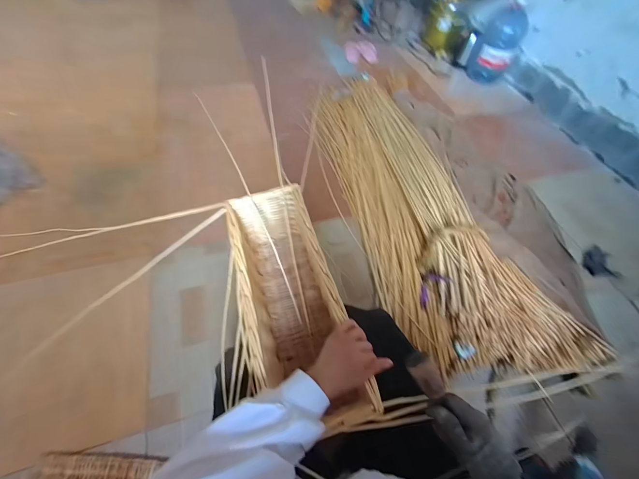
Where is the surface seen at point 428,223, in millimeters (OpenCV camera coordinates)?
(438, -63, 1102)

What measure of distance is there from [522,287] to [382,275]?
0.466 m

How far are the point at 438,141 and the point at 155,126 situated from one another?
5.400 feet

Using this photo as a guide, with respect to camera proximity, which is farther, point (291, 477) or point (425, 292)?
point (425, 292)

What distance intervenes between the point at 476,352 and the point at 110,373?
119.5 cm

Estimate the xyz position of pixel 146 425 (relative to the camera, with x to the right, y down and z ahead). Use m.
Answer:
(-0.517, 0.556, 0.822)

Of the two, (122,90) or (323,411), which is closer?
(323,411)

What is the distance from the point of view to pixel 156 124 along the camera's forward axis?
63.20 inches

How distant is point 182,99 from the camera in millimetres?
1691

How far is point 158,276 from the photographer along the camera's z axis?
1.004 metres

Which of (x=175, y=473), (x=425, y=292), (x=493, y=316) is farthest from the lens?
(x=425, y=292)

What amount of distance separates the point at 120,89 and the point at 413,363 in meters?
2.305

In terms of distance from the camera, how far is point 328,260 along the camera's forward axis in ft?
3.857

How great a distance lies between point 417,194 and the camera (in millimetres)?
1212

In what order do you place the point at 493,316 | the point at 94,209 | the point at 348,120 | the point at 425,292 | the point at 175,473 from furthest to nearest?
the point at 348,120 → the point at 94,209 → the point at 425,292 → the point at 493,316 → the point at 175,473

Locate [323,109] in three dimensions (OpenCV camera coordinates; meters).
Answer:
(0.023, -0.827, 1.750)

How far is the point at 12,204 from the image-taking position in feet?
4.103

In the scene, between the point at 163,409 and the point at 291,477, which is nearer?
the point at 291,477

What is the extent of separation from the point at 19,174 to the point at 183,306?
1192 millimetres

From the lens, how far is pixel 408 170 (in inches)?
52.12

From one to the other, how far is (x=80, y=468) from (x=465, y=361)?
115.1cm

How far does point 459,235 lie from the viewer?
1.001m

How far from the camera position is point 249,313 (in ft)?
1.653
